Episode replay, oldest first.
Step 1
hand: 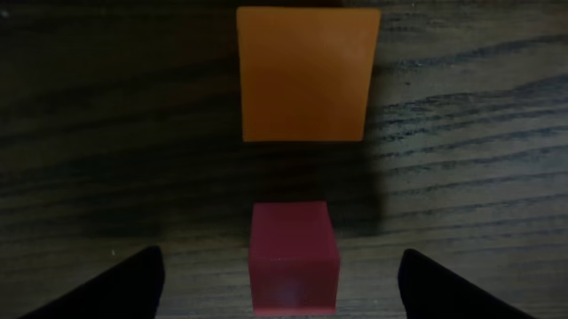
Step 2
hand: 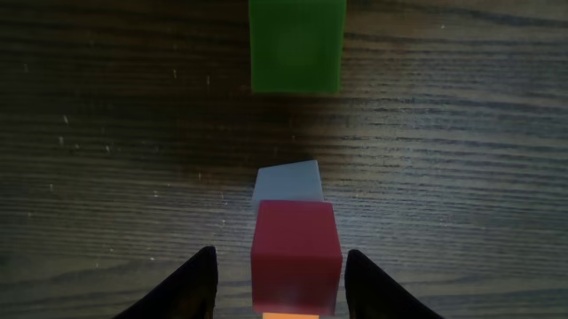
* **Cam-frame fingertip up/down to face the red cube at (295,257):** Up.
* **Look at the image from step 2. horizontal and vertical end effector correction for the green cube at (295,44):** 0.2 in to the right, then 2.7 in up.
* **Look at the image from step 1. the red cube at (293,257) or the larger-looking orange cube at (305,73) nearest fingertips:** The red cube.
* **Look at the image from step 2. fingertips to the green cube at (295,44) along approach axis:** 0.6 in.
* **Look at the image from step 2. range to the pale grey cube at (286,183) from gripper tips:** 1.2 in.
